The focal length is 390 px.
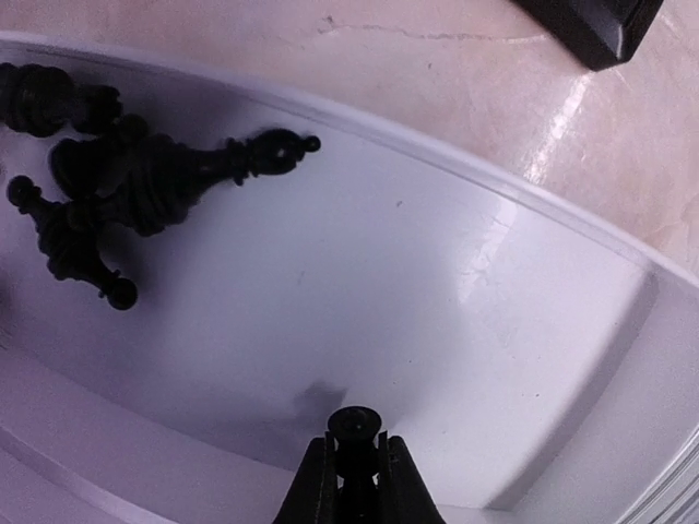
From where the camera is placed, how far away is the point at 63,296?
92mm

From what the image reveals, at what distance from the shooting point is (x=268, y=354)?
9.6 cm

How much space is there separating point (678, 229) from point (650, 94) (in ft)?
0.134

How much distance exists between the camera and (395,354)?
9.5 cm

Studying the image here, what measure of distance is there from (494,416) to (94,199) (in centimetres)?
12.1

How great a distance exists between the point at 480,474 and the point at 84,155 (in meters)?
0.145

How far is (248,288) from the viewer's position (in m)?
0.090

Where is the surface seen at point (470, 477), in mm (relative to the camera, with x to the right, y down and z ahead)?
(39, 70, 109)

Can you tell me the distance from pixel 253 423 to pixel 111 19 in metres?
0.118

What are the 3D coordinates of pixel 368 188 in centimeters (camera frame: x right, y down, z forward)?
(0.4, -1.6, 8.3)

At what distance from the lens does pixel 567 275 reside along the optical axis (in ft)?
0.289

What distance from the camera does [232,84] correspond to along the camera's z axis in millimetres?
78

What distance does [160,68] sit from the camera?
75mm

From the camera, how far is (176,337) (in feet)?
0.311

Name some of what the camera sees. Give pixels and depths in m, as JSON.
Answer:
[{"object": "white tray", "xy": [470, 273], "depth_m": 0.088}]
